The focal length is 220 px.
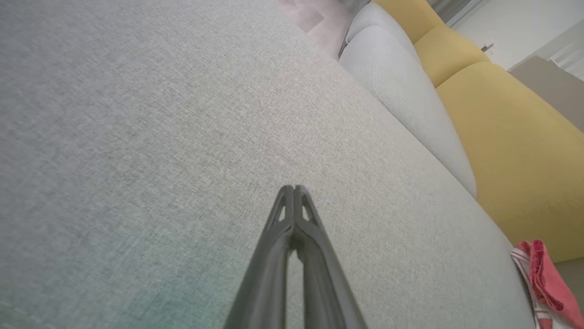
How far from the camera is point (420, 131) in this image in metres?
0.624

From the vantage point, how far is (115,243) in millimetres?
104

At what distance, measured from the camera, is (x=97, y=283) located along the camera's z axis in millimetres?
96

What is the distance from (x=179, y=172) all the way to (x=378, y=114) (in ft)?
1.017

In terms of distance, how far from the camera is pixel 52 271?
0.293ft

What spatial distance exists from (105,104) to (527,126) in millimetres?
1183

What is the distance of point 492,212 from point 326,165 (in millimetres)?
812

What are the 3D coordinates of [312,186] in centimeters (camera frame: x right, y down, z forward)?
(1.7, 1.0, 18.0)

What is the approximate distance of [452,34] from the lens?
5.734ft

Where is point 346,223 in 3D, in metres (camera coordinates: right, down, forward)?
(0.045, 0.041, 0.184)

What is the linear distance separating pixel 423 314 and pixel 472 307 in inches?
4.00

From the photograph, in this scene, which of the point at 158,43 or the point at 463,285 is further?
the point at 463,285

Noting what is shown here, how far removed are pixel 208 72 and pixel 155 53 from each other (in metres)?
0.037

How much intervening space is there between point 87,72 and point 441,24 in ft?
9.634

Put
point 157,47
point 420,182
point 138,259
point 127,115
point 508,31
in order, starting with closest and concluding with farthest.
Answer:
point 138,259 < point 127,115 < point 157,47 < point 420,182 < point 508,31

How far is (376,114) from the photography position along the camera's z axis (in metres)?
0.340

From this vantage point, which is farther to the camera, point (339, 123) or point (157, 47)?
point (339, 123)

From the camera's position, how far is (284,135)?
0.189 metres

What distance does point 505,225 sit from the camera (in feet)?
2.210

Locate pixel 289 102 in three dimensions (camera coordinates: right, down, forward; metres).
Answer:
(-0.002, -0.070, 0.215)

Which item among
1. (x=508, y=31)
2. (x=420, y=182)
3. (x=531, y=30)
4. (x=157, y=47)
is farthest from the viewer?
(x=508, y=31)

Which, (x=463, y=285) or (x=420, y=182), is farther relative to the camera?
(x=420, y=182)

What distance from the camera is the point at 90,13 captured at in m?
0.142
